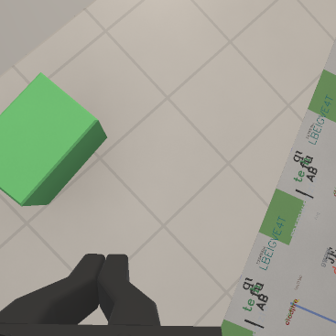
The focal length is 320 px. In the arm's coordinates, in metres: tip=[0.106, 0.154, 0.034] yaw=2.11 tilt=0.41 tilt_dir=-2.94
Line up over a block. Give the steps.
Block: pixel (37, 144)
Where the gripper would land: (114, 254)
Gap right in the image ~ -0.030 m
Gap up in the image ~ 0.054 m
Image right, in the arm's axes = (cos(yaw), sin(yaw)) = (cos(2.11), sin(2.11)) = (-0.513, 0.858)
Image up, in the arm's axes = (-sin(yaw), cos(yaw)) = (-0.858, -0.513)
Move = gap right * image right + gap up * image up = -0.030 * (-0.513, 0.858) + 0.054 * (-0.858, -0.513) = (-0.031, -0.053) m
Goal = tip + move = (0.106, 0.154) + (-0.031, -0.053) = (0.075, 0.101) m
Distance to move = sqrt((-0.031)**2 + (-0.053)**2) = 0.061 m
Lined up already (within 0.02 m)? 0.061 >= 0.02, so no
